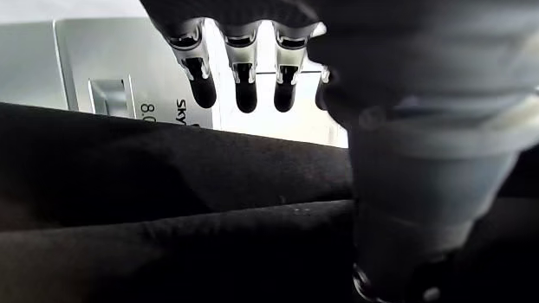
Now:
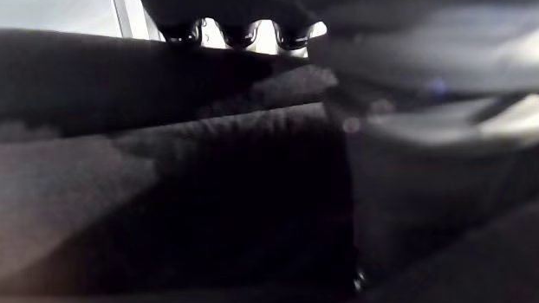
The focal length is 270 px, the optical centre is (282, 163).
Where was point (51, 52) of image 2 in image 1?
out of view
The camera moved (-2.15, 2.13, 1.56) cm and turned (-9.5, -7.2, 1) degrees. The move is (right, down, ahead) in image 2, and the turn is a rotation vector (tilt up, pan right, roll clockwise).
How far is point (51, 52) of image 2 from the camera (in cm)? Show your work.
Same point in image 1: out of view, so can't triangulate
Depth ≈ 11.7 cm
